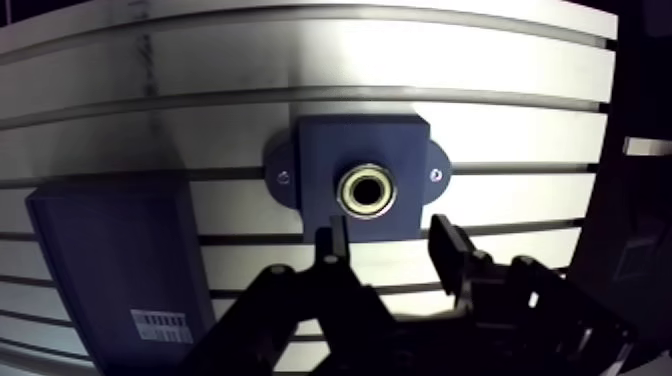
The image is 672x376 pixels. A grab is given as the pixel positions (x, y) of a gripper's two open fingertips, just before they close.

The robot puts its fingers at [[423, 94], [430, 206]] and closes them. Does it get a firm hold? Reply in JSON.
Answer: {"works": false, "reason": "slips"}

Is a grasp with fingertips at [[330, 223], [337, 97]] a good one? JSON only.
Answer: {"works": true}

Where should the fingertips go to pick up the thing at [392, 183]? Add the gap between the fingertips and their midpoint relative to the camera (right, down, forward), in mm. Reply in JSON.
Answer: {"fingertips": [[345, 236], [366, 104]], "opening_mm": 89, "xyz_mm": [21, -11, 238]}

